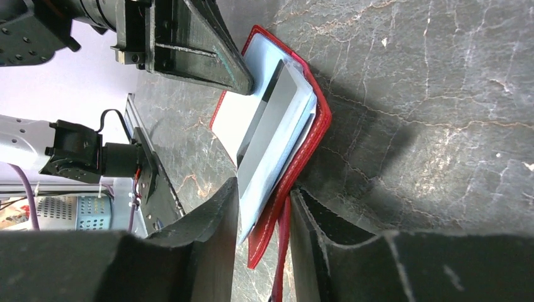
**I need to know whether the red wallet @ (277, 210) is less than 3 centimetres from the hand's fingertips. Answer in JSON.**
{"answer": true}

